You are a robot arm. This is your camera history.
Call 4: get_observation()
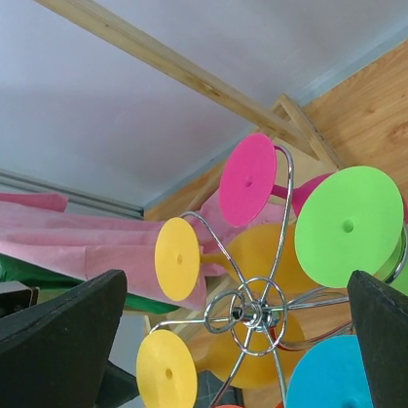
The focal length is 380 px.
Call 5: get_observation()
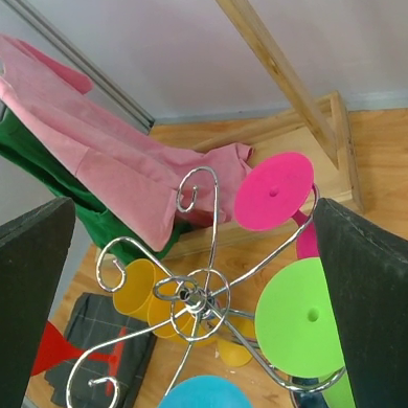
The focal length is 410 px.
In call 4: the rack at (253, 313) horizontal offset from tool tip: right: 0.7 cm
